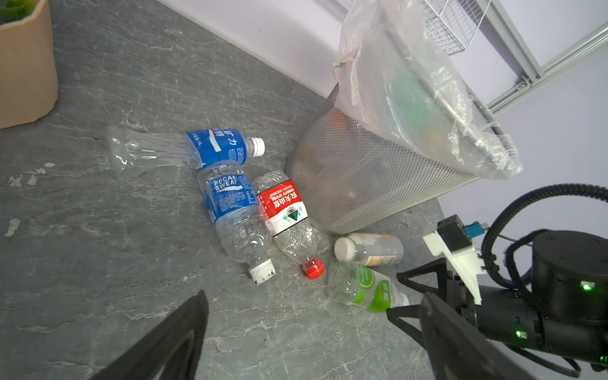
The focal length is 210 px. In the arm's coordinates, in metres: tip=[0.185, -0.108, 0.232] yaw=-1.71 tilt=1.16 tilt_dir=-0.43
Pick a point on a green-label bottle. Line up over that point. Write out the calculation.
Green-label bottle: at (362, 289)
Spot straight below the gripper: (196, 333)
Error right in the image ≈ 0.215 m
Error up in the image ≈ 0.056 m
Image right, in the arm's axes = (cos(yaw), sin(yaw)) = (cos(-1.71), sin(-1.71)) = (-0.139, -0.990)
Image up, in the arm's axes = (-sin(yaw), cos(yaw)) = (0.990, -0.139)
Move = error right × image right + error up × image up = 0.215 × (-0.139, -0.990) + 0.056 × (0.990, -0.139) = (0.026, -0.221) m
Goal = tip + move = (0.185, -0.108) + (0.026, -0.221) = (0.211, -0.329) m
Length of the move = √(0.026² + (-0.221)²) = 0.223 m
Lined up before moving (within 0.02 m)? 0.223 ≥ 0.02, so no
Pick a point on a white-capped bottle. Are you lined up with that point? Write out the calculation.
White-capped bottle: at (368, 248)
Spot straight below the gripper: (196, 333)
Error right in the image ≈ 0.248 m
Error up in the image ≈ 0.126 m
Image right, in the arm's axes = (cos(yaw), sin(yaw)) = (cos(-1.71), sin(-1.71)) = (-0.139, -0.990)
Image up, in the arm's axes = (-sin(yaw), cos(yaw)) = (0.990, -0.139)
Move = error right × image right + error up × image up = 0.248 × (-0.139, -0.990) + 0.126 × (0.990, -0.139) = (0.090, -0.263) m
Goal = tip + move = (0.185, -0.108) + (0.090, -0.263) = (0.275, -0.371) m
Length of the move = √(0.090² + (-0.263)²) = 0.278 m
Lined up (within 0.02 m)? 0.278 ≥ 0.02, so no
